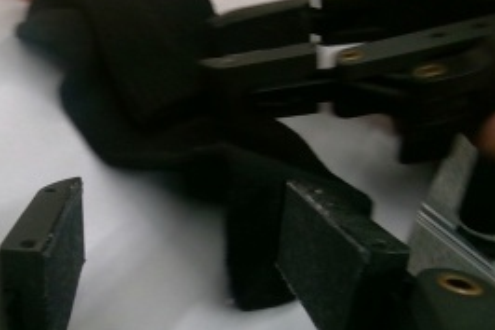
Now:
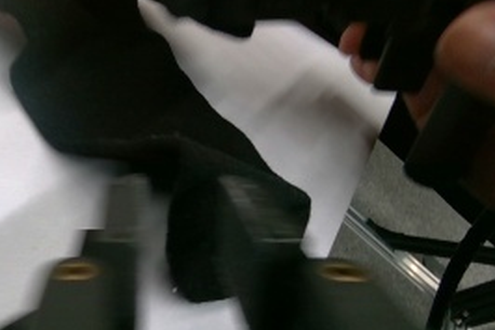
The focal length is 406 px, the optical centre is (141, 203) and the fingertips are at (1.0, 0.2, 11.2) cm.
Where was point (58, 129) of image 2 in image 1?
[106, 143]
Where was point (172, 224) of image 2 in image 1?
[229, 234]
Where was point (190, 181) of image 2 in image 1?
[246, 189]
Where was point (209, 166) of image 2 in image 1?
[264, 174]
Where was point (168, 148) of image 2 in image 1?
[217, 157]
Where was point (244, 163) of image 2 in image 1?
[298, 168]
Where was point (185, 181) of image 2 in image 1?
[240, 190]
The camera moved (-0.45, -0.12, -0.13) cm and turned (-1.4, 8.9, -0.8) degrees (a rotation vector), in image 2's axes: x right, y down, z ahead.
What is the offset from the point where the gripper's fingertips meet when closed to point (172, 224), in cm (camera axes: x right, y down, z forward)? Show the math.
In image 1: (229, 234)
Lens distortion: small
Without the rotation = (229, 234) rotated by (1.4, -8.9, 0.8) degrees = (164, 224)
Shift in x = 164 - 172 = -8 px, too small to triangulate
Estimated depth ~ 13.8 cm
Right of the camera = (x - centre x) * depth / focal length = (172 - 141) * 13.8 / 406 = 1.1 cm
Down from the camera = (y - centre y) * depth / focal length = (224 - 203) * 13.8 / 406 = 0.7 cm
Offset = (right, down, depth) - fingertips = (1.1, 0.7, 13.8) - (1.0, 0.2, 11.2) = (0.1, 0.5, 2.6) cm
Between the fingers? no
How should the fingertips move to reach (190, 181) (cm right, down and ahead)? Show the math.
In image 1: (246, 189)
Lens distortion: small
Without the rotation = (246, 189) rotated by (1.4, -8.9, 0.8) degrees = (181, 181)
Shift in x = 181 - 190 = -9 px, too small to triangulate
Estimated depth ~ 13.8 cm
Right of the camera = (x - centre x) * depth / focal length = (190 - 141) * 13.8 / 406 = 1.7 cm
Down from the camera = (y - centre y) * depth / focal length = (181 - 203) * 13.8 / 406 = -0.7 cm
Offset = (right, down, depth) - fingertips = (1.7, -0.7, 13.8) - (1.0, 0.2, 11.2) = (0.7, -0.9, 2.6) cm
Between the fingers? no
